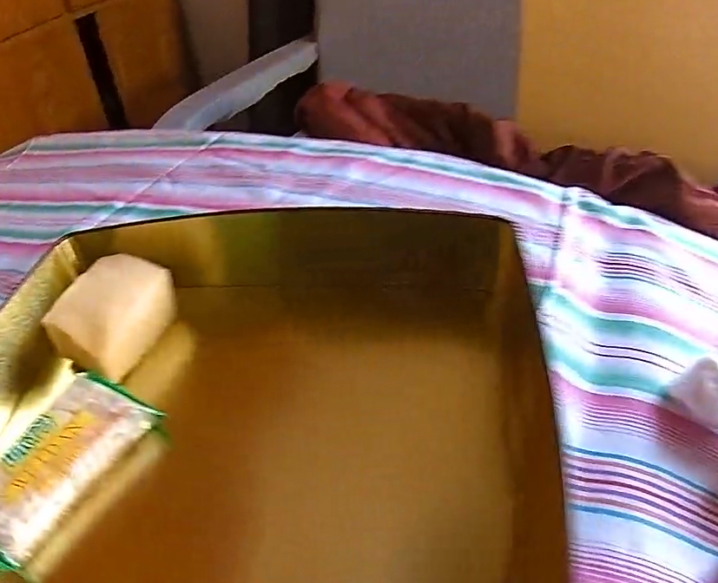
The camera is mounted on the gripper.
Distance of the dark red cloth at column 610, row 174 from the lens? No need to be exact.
Approximately 17 in
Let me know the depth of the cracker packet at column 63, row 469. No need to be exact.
Approximately 8 in
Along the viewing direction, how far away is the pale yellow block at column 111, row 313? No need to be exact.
Approximately 10 in
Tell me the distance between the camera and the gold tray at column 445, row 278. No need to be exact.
Approximately 12 in
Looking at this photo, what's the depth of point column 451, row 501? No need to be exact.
Approximately 8 in
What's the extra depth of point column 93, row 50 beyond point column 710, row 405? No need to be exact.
Approximately 31 in
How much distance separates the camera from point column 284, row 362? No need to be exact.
Approximately 11 in
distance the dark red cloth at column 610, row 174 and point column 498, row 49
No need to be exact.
Approximately 20 in
